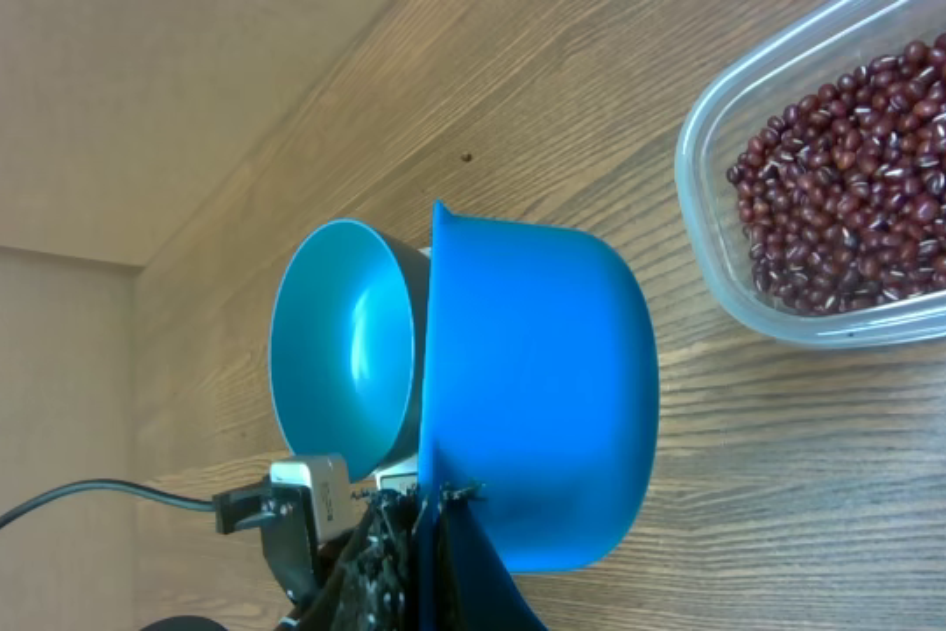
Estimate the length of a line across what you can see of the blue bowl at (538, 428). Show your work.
Actual span: about 4.1 cm
Edge pixels: (425, 384), (658, 398)
Span in pixels = sqrt((658 - 425)^2 + (398 - 384)^2) = 233 px
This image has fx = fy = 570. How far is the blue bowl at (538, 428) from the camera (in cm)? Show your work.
Distance = focal length * actual span / span in pixels = 570 * 4.1 / 233 = 10.0 cm
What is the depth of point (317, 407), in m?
0.42
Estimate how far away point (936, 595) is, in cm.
22.1
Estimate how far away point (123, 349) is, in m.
0.99
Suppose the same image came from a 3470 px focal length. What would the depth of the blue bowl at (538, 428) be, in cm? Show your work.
Distance = focal length * actual span / span in pixels = 3470 * 4.1 / 233 = 61.1 cm
